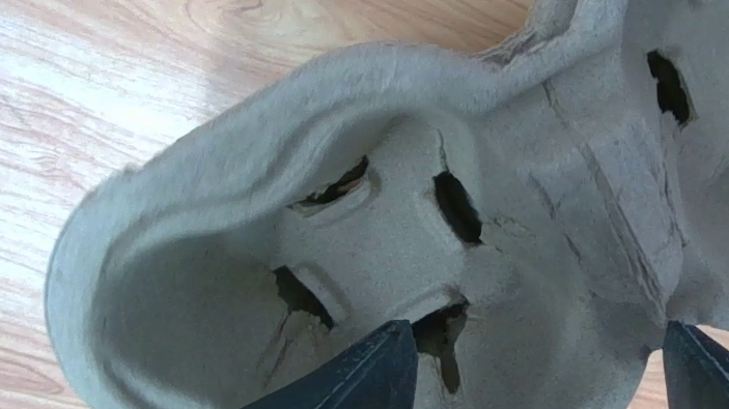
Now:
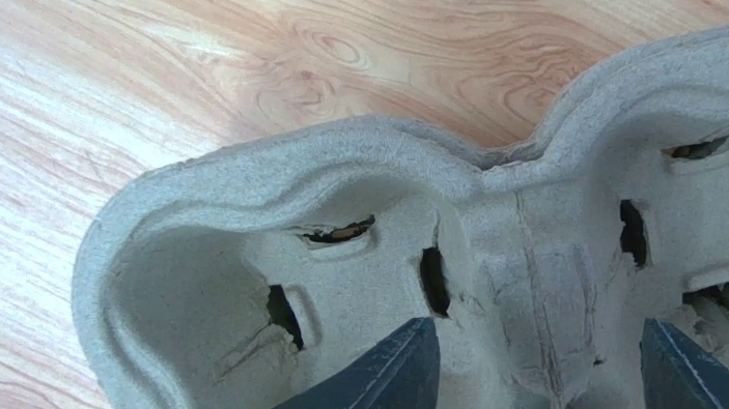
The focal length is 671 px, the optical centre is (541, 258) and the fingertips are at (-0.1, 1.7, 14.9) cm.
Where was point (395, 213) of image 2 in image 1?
[389, 146]
